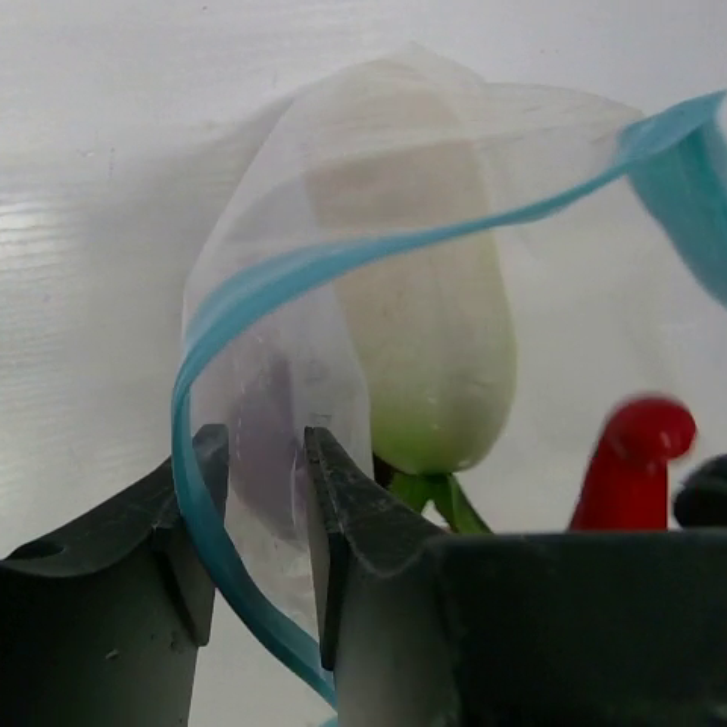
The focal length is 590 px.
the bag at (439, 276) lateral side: Right
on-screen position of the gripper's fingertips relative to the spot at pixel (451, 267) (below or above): Below
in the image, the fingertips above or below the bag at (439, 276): Below
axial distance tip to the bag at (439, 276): 0.114 m
